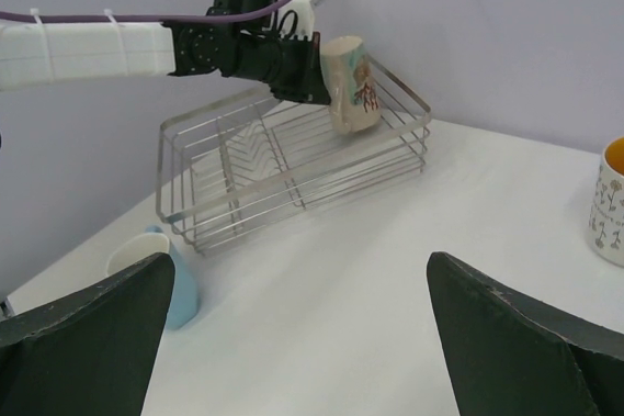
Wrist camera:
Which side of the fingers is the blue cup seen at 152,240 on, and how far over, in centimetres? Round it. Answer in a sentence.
The lateral move that lines the hand up with the blue cup seen at 152,240 is 19 cm to the left.

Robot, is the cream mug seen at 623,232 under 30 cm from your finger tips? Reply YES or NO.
NO.

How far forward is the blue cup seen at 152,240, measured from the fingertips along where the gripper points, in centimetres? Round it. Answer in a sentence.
The forward offset of the blue cup seen at 152,240 from the gripper's fingertips along the gripper's pointing direction is 23 cm.

